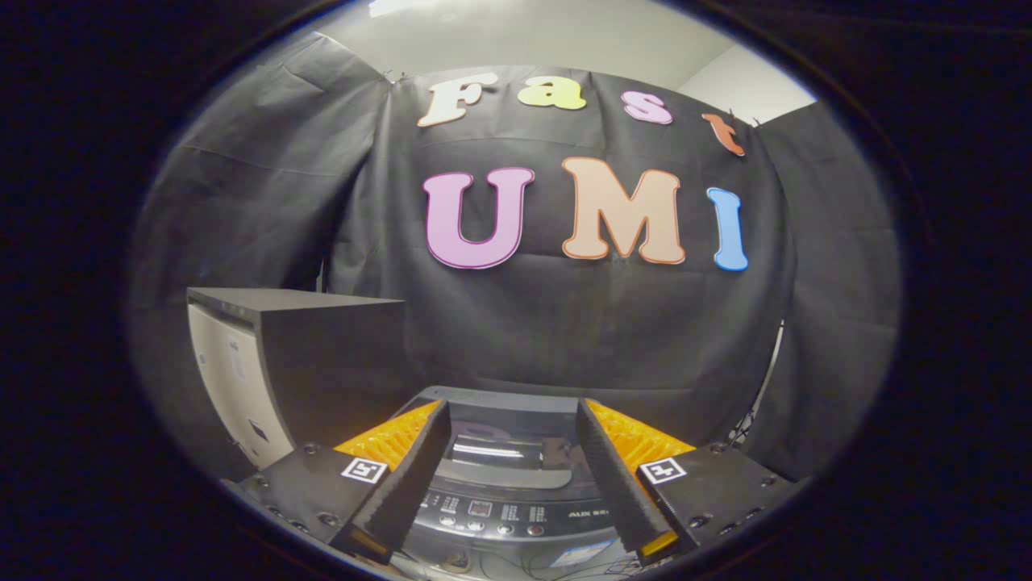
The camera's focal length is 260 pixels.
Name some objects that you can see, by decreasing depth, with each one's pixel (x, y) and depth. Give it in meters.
purple letter U: [446, 242], 0.657 m
black curtain: [684, 350], 0.607 m
blue letter I: [730, 256], 0.574 m
beige letter M: [598, 192], 0.563 m

